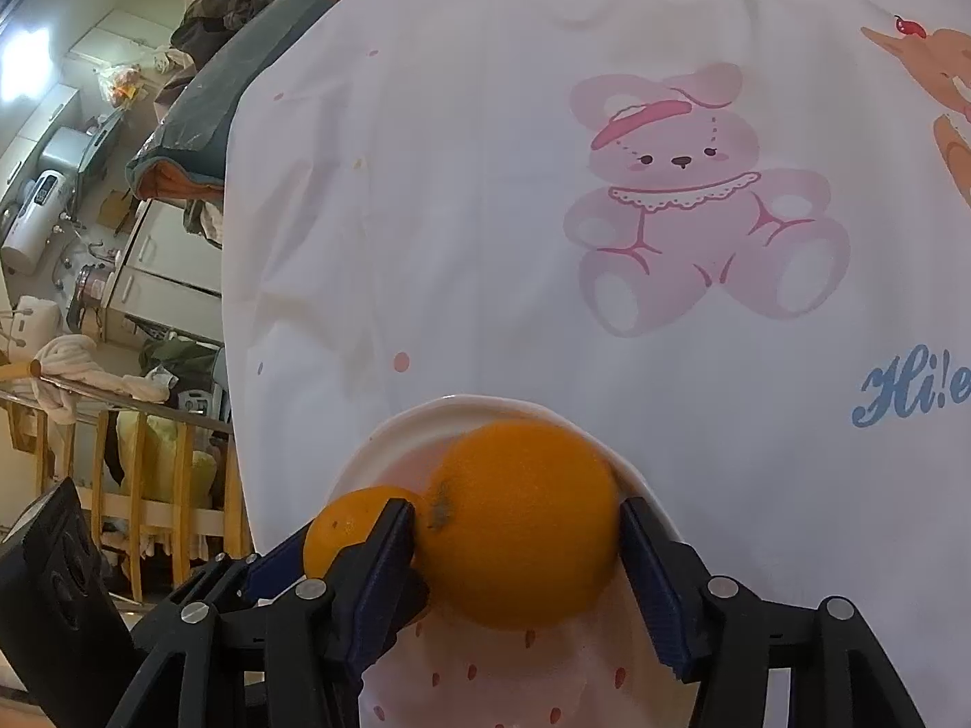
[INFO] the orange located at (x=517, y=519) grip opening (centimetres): 5
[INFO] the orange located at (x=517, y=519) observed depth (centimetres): 10
